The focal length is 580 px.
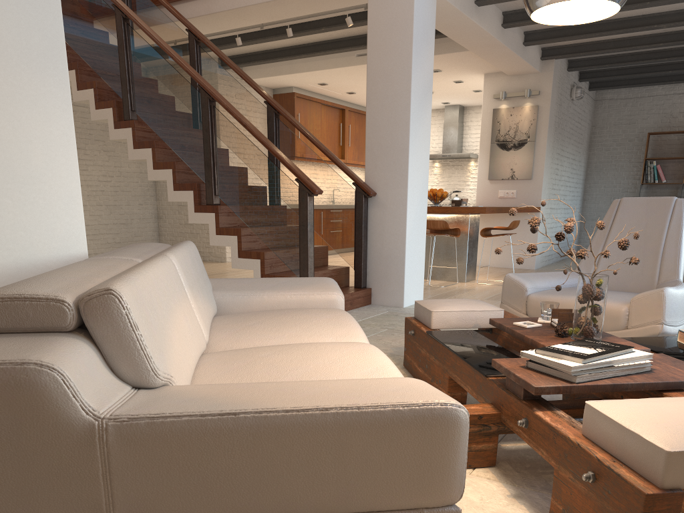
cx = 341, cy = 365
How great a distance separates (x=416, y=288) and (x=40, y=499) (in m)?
4.80

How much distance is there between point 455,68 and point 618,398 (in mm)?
7542

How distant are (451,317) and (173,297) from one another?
163 cm

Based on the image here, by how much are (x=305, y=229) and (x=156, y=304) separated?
321 cm

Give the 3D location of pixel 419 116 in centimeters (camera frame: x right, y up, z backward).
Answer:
(69, 222, -520)

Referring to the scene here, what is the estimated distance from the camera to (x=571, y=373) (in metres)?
1.89

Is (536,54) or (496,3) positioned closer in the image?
(496,3)

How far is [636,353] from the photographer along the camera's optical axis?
2.03 m

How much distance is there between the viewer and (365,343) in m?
2.28

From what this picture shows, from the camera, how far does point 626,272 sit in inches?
148

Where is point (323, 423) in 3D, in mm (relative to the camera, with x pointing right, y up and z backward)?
(-39, -124, -1229)

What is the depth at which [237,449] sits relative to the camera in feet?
3.98

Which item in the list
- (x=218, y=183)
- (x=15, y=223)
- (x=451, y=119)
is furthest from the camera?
(x=451, y=119)

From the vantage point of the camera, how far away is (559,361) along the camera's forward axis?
75.6 inches

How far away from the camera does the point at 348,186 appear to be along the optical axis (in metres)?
5.45

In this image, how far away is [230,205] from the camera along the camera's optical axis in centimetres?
510

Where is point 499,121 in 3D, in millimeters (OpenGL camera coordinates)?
(2336, 3606, -8613)

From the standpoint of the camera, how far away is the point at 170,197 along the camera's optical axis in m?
5.39

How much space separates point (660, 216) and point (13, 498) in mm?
3839

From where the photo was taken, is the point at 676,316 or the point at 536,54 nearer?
the point at 676,316

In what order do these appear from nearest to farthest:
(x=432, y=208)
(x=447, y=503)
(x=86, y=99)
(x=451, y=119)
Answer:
(x=447, y=503) → (x=86, y=99) → (x=432, y=208) → (x=451, y=119)

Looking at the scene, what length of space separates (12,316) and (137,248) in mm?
1366

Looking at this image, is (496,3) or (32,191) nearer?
(32,191)
